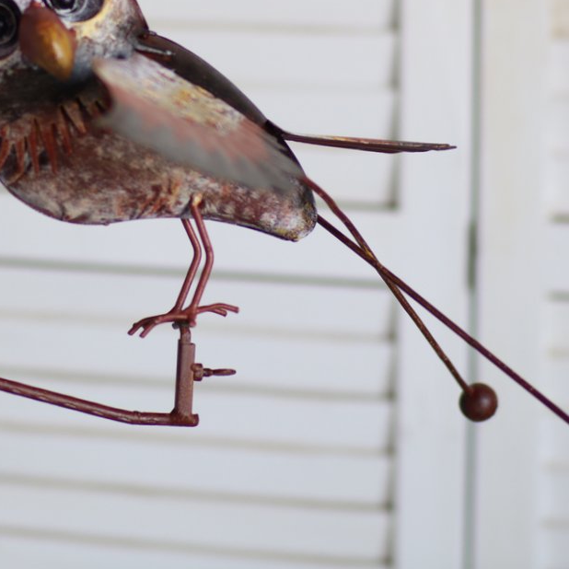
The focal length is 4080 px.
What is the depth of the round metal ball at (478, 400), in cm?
239.5
